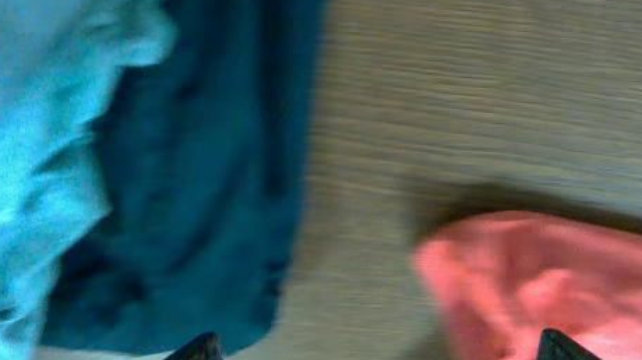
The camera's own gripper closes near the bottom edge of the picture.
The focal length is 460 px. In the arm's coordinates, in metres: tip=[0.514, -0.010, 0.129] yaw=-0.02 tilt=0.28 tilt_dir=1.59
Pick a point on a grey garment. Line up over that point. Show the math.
Grey garment: pixel (21, 203)
Spot straight below the gripper: (385, 214)
Error right in the image: about -0.128 m
Error up in the image: about 0.017 m
Image right, in the arm's axes = (cos(yaw), sin(yaw)) = (cos(-0.02), sin(-0.02)) = (1.000, -0.020)
Image up, in the arm's axes = (-sin(yaw), cos(yaw)) = (0.020, 1.000)
Move = error right * image right + error up * image up = -0.128 * (1.000, -0.020) + 0.017 * (0.020, 1.000) = (-0.128, 0.020) m
New position = tip + move = (0.514, -0.010) + (-0.128, 0.020) = (0.386, 0.010) m
Length of the move = sqrt((-0.128)^2 + 0.020^2) = 0.130 m
Lined up before moving (within 0.02 m)? 0.130 >= 0.02, so no
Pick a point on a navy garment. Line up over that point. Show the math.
Navy garment: pixel (176, 270)
Spot straight below the gripper: (385, 214)
Error right in the image: about -0.085 m
Error up in the image: about -0.014 m
Image right, in the arm's axes = (cos(yaw), sin(yaw)) = (cos(-0.02), sin(-0.02)) = (1.000, -0.020)
Image up, in the arm's axes = (-sin(yaw), cos(yaw)) = (0.020, 1.000)
Move = error right * image right + error up * image up = -0.085 * (1.000, -0.020) + (-0.014) * (0.020, 1.000) = (-0.085, -0.012) m
New position = tip + move = (0.514, -0.010) + (-0.085, -0.012) = (0.429, -0.022) m
Length of the move = sqrt((-0.085)^2 + (-0.012)^2) = 0.086 m
Lined up before moving (within 0.02 m)? 0.086 >= 0.02, so no
